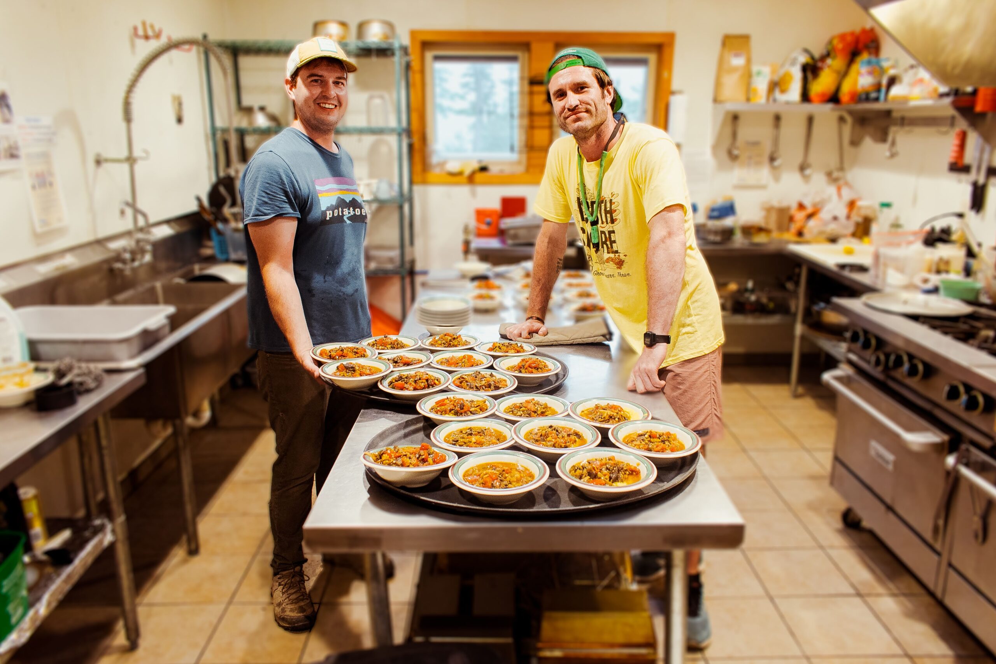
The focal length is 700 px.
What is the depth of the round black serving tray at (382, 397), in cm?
128.9
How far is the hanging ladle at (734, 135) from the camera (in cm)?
524.6
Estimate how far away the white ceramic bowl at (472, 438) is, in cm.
110.0
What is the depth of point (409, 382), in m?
1.165
